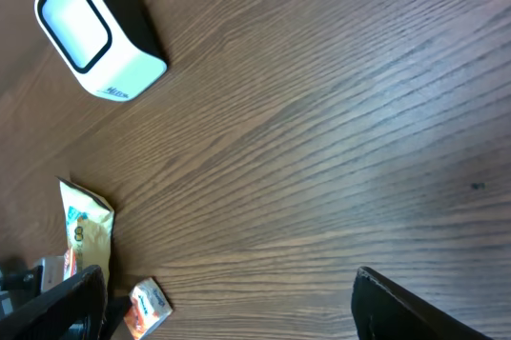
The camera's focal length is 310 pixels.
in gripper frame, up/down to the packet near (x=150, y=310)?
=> Down by 243 mm
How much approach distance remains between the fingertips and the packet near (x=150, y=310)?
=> 200 mm
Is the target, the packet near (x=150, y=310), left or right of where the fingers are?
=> Left
